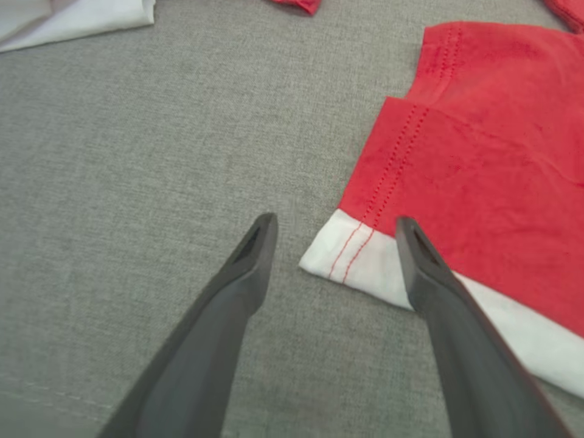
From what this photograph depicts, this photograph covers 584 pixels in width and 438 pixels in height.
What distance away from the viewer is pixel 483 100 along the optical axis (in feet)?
0.397

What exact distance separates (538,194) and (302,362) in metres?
0.114

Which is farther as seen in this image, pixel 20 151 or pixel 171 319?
pixel 20 151

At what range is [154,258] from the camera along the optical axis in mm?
120

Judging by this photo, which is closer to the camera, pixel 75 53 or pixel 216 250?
pixel 216 250

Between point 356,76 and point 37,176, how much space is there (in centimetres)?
15.1

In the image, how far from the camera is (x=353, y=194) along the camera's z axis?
0.118 m

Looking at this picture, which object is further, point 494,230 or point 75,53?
point 75,53

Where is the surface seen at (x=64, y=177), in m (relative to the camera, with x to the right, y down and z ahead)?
(-0.096, -0.018, 0.134)

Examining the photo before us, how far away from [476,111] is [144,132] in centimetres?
14.8

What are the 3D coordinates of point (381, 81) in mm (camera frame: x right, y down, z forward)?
(44, -69, 142)

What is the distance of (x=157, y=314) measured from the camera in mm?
114

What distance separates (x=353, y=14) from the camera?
0.538 ft

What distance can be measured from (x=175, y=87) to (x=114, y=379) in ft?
0.411

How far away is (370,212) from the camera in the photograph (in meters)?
0.114

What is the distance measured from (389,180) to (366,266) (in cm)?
3.6

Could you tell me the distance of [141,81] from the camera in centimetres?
15.1

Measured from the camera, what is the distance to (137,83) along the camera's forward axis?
0.494 ft

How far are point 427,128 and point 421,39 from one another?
76 millimetres

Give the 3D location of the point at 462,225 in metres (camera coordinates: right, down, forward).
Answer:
(0.066, 0.003, 0.109)

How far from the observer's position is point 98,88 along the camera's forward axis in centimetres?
15.1
